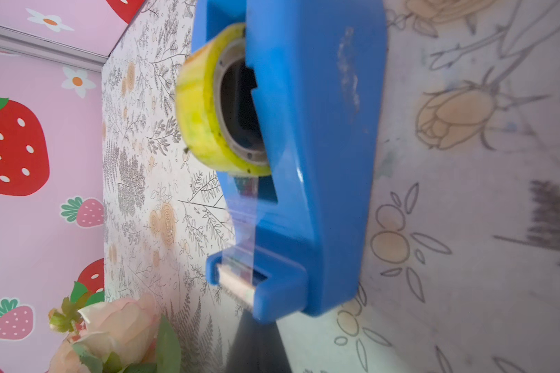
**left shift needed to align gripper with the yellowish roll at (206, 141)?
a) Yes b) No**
a

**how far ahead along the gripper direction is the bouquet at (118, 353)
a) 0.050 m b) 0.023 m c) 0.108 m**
a

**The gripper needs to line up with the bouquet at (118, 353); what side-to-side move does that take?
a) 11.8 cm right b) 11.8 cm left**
b

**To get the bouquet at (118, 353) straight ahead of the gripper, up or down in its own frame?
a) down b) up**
a

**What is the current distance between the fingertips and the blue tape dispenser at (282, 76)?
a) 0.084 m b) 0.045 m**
a

